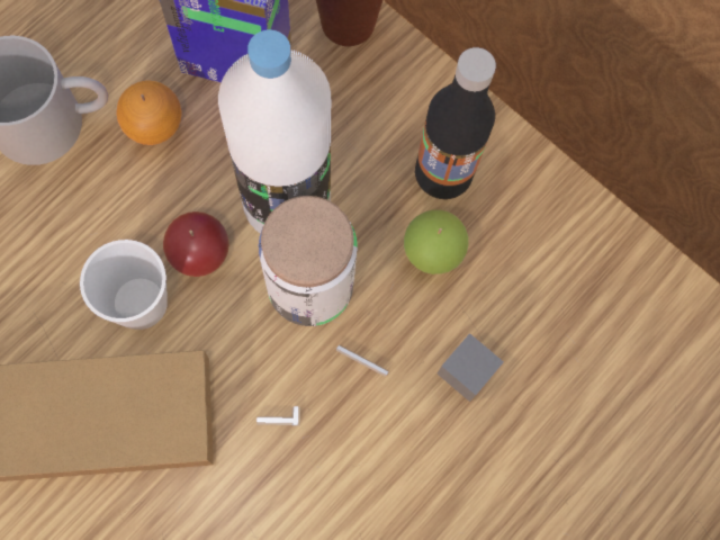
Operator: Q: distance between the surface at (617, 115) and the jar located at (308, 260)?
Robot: 0.702 m
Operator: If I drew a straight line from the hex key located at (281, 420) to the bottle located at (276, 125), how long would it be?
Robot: 0.311 m
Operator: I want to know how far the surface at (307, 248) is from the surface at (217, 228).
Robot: 0.144 m
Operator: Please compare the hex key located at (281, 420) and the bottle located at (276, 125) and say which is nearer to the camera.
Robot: the bottle
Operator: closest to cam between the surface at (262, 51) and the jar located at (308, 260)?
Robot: the surface at (262, 51)
